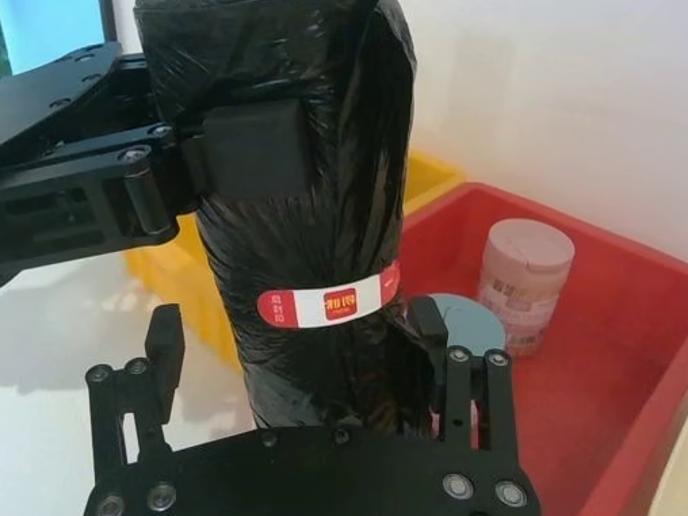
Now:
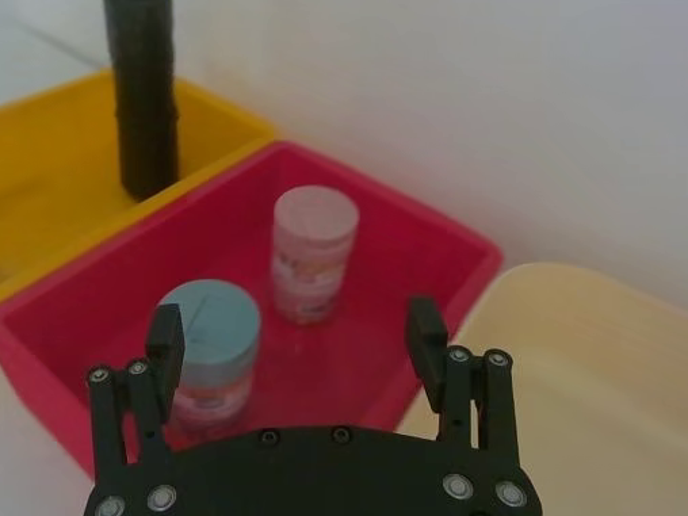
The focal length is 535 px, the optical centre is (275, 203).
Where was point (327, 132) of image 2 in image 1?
[509, 178]
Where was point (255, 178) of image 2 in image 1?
[451, 215]
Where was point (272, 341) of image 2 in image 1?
hidden
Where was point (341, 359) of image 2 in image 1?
[556, 393]
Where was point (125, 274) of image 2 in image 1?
hidden
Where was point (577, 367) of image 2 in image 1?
out of view
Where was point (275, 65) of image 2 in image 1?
[456, 116]
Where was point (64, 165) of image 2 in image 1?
hidden
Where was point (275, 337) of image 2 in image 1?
hidden
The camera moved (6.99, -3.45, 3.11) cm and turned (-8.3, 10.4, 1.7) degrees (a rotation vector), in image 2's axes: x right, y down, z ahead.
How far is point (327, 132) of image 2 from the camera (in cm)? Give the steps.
Match in image 1: (509, 178)
Lens distortion: small
Without the rotation = (509, 178) rotated by (8.3, -10.4, -1.7) degrees = (402, 98)
Parallax in x = 402 - 327 = 75 px
Pixels from centre = 402 - 275 = 127 px
Depth = (focal length × move right - pixels from centre × move ahead) / parallax = (535 × 6.99 - 127 × 3.11) / 75 = (3739.65 - 394.97) / 75 = 3344.68 / 75 = 44.6 cm
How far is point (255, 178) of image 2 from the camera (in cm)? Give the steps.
Match in image 1: (451, 215)
Lens distortion: small
Without the rotation = (451, 215) rotated by (8.3, -10.4, -1.7) degrees = (348, 134)
Parallax in x = 348 - 255 = 93 px
Pixels from centre = 348 - 275 = 73 px
Depth = (focal length × move right - pixels from centre × move ahead) / parallax = (535 × 6.99 - 73 × 3.11) / 93 = (3739.65 - 227.03) / 93 = 3512.62 / 93 = 37.8 cm
